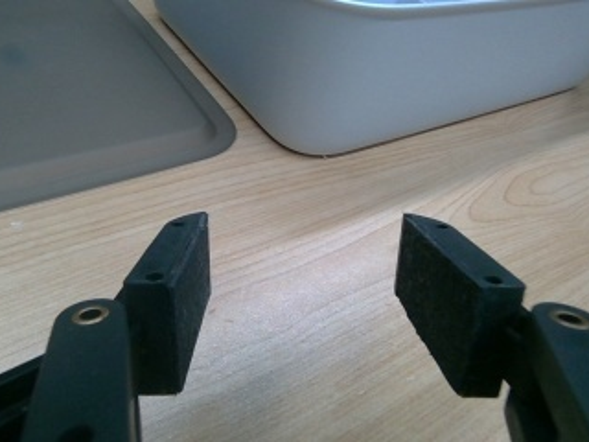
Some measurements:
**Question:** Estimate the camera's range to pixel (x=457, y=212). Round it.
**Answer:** It's about 20 centimetres away.

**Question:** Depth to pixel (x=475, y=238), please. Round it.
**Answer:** 19 centimetres or so.

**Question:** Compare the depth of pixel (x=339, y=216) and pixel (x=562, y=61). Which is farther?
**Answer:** Pixel (x=562, y=61), I'd say.

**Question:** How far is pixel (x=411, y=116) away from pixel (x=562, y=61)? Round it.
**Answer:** About 15 centimetres apart.

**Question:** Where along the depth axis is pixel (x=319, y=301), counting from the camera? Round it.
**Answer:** Pixel (x=319, y=301) sits about 15 centimetres away.

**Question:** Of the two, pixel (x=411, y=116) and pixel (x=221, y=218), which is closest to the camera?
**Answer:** That would be pixel (x=221, y=218).

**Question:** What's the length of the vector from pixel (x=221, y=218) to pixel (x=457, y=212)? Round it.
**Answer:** ~11 centimetres

